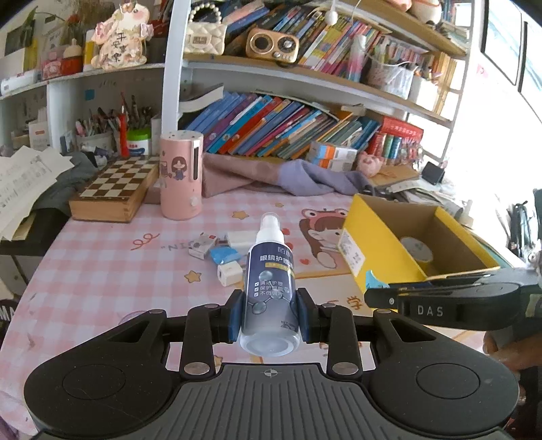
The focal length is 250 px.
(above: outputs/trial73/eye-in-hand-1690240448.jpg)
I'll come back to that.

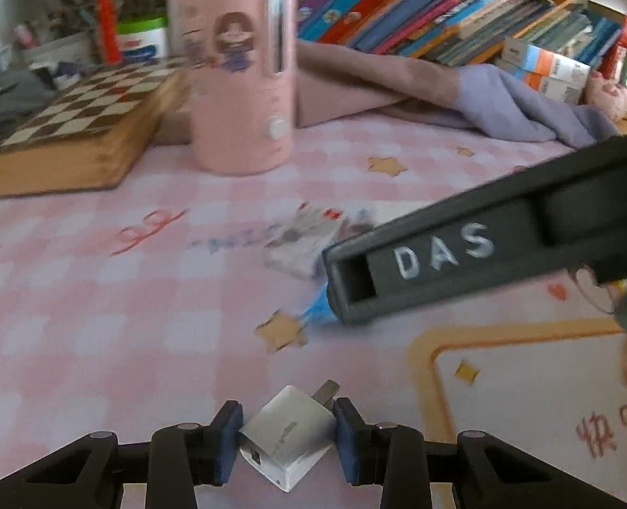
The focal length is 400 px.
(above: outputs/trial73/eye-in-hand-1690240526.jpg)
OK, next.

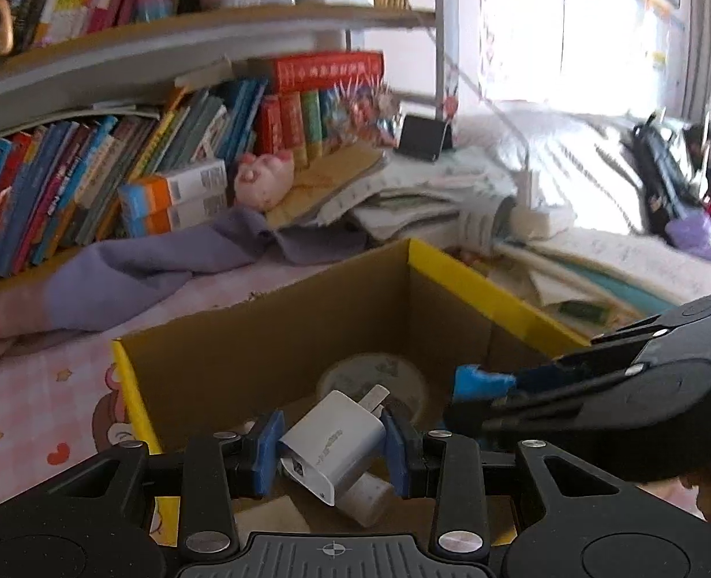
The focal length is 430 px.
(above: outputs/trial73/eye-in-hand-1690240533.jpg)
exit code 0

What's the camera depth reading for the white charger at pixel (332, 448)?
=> 121 mm
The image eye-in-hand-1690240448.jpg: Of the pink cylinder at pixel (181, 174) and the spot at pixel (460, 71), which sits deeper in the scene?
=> the spot at pixel (460, 71)
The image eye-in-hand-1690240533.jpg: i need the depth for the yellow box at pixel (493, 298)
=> 287 mm
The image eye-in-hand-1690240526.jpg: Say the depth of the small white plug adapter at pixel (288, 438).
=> 115 mm
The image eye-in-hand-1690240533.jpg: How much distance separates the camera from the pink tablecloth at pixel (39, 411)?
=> 327 mm
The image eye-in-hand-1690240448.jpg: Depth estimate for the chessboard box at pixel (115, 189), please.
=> 446 mm
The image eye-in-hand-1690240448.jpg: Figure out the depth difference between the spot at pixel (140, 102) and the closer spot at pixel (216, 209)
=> 176 mm
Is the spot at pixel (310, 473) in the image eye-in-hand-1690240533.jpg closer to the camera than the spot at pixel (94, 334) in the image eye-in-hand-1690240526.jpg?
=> yes
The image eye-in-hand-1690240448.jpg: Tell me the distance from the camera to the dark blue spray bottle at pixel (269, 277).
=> 137 mm
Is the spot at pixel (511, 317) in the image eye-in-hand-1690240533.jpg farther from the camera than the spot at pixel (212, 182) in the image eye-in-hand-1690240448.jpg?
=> no
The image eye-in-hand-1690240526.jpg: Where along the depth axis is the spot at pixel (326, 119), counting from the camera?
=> 404 mm
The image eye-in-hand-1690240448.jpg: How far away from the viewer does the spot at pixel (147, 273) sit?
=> 354 mm
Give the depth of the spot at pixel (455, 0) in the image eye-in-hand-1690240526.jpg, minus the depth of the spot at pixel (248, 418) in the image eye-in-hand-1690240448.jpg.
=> 424 mm
